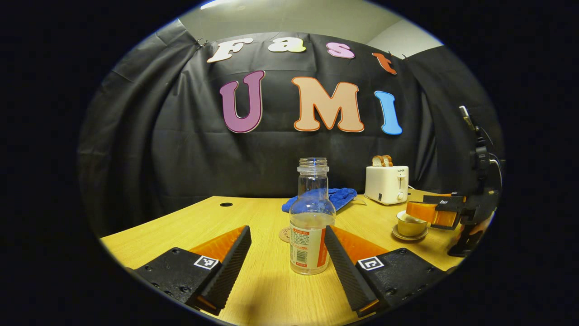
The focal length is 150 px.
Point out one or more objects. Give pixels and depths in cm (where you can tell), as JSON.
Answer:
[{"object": "bench", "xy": [267, 290]}, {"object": "coaster", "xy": [285, 234], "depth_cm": 30.5}, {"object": "bottle", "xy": [312, 217], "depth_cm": 15.1}]

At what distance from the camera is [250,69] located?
1.887 ft

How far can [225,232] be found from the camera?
29.8 centimetres

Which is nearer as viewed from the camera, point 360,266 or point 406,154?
point 360,266

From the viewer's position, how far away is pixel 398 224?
0.20m

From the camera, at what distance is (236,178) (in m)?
0.62

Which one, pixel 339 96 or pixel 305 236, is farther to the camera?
pixel 339 96

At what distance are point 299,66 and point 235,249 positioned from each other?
2.691 ft

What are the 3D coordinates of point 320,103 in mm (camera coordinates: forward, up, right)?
(584, 323, 139)

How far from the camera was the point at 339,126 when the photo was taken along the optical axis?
0.59 meters

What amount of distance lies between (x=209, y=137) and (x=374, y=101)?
2.796ft

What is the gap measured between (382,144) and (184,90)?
1.09m

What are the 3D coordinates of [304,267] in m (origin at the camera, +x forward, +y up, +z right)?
(0.156, -0.161, 0.021)

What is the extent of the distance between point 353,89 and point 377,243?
0.74 metres

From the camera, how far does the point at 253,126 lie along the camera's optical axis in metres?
0.59

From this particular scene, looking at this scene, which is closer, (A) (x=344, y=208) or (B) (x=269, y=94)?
(A) (x=344, y=208)

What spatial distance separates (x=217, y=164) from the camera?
1.996ft

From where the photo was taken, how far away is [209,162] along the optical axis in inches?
23.82
